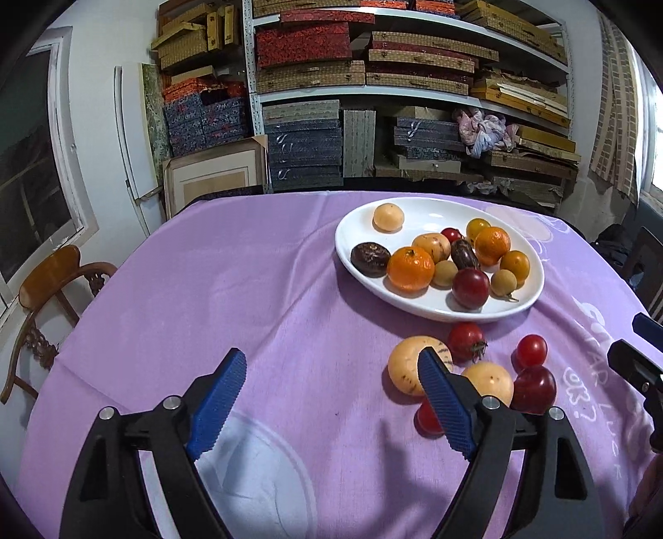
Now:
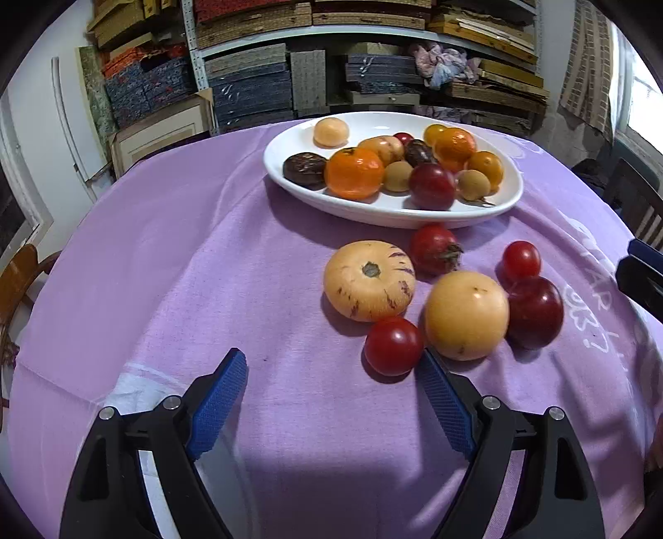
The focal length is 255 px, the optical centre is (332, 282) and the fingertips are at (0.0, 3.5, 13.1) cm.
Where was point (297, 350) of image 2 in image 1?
[361, 409]
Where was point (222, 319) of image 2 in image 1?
[301, 379]
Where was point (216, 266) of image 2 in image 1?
[297, 337]
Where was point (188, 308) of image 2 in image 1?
[274, 368]
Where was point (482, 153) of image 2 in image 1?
[514, 252]
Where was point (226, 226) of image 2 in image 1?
[306, 303]
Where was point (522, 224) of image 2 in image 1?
[540, 314]
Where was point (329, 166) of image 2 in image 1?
[392, 262]
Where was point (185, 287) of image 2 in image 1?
[273, 352]
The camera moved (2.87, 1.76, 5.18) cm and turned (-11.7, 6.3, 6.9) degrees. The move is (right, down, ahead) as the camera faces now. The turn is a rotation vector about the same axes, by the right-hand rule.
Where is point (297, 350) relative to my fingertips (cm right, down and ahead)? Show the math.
In image 1: (361, 409)
Lens distortion: too large to triangulate
Depth by eye ≈ 13.2 cm
Right of the camera = (x - centre x) * depth / focal length = (297 - 332) * 13.2 / 255 = -1.8 cm
Down from the camera = (y - centre y) * depth / focal length = (350 - 282) * 13.2 / 255 = 3.5 cm
Offset = (right, down, depth) - fingertips = (-1.8, 3.5, 13.2) - (0.0, 3.5, 13.1) = (-1.8, 0.0, 0.1) cm
Between the fingers? yes
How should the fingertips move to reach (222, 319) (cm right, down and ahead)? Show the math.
In image 1: (301, 379)
Lens distortion: too large to triangulate
Depth by eye ≈ 14.5 cm
Right of the camera ≈ -6.8 cm
Down from the camera ≈ 2.3 cm
Offset = (right, down, depth) - fingertips = (-6.8, 2.3, 14.5) - (0.0, 3.5, 13.1) = (-6.8, -1.2, 1.4) cm
Between the fingers? no
